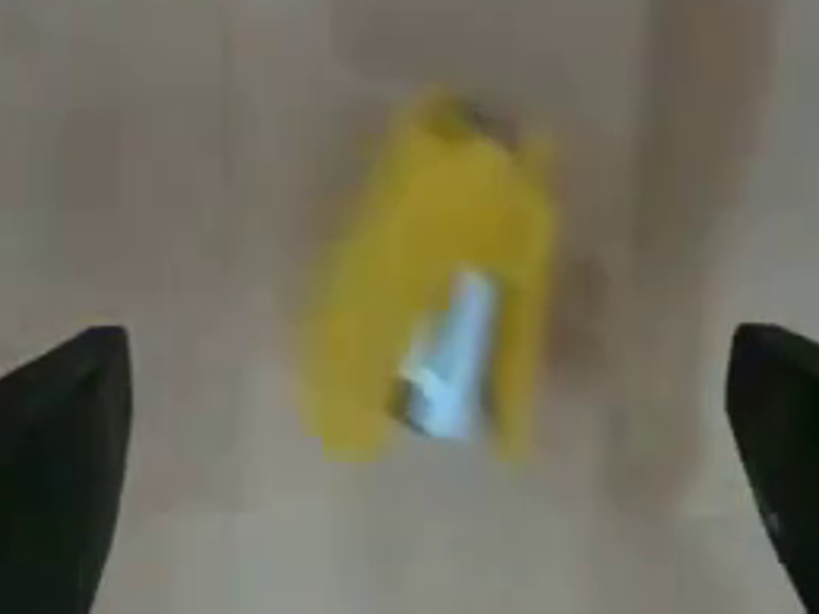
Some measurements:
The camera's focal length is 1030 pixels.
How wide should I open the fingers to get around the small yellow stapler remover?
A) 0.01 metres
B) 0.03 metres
B
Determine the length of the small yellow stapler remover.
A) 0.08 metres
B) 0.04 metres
B
